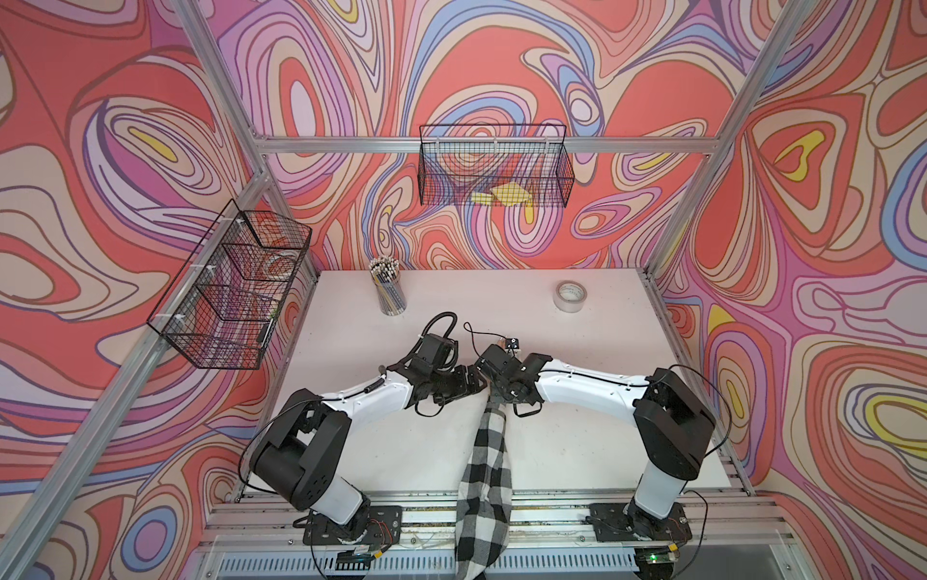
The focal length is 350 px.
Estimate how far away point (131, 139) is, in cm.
59.0
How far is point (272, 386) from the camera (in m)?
1.007
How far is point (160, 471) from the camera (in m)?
0.644
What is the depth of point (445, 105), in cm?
86.8
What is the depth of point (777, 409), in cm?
76.4
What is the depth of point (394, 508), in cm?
76.6
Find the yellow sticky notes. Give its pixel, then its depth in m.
(510, 193), 0.926 m
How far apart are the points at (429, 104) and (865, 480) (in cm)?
112.6
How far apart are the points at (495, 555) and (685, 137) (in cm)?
108.1
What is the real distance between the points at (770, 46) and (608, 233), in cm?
54.7
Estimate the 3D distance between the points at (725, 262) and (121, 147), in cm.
128.0
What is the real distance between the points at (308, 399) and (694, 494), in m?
0.722
